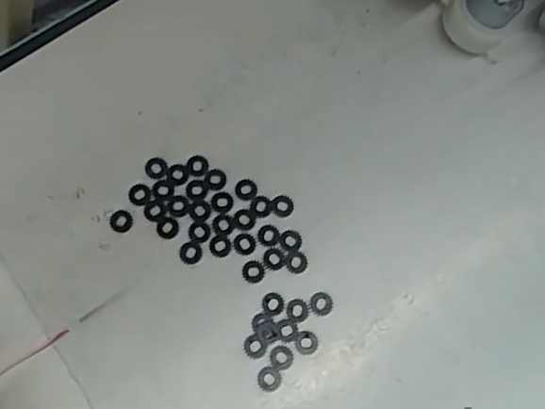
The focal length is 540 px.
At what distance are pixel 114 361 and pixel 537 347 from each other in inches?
7.56

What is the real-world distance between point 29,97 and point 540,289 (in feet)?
0.86

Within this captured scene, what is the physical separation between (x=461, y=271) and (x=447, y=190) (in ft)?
0.13

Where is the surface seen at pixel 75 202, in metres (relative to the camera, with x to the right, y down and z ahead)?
(-0.093, -0.001, 0.257)

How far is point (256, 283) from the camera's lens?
0.25 m

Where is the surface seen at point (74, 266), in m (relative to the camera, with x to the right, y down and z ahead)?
(-0.092, 0.029, 0.252)

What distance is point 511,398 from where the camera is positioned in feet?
0.79

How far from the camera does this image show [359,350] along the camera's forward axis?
0.805 ft

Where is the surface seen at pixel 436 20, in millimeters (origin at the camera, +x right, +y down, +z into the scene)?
(86, -96, 284)

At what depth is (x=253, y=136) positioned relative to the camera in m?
0.27

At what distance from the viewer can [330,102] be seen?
10.77 inches

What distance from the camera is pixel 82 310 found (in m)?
0.25

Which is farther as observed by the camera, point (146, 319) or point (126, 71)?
point (126, 71)

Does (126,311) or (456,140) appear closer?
(126,311)

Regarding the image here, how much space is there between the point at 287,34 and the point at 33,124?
13.4 centimetres

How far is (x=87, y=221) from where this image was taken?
0.840 feet

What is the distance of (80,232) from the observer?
0.837ft

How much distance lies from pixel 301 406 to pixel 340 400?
0.058 ft

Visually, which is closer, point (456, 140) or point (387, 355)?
point (387, 355)

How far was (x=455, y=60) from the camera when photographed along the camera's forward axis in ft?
0.91

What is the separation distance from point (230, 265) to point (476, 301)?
0.12 m
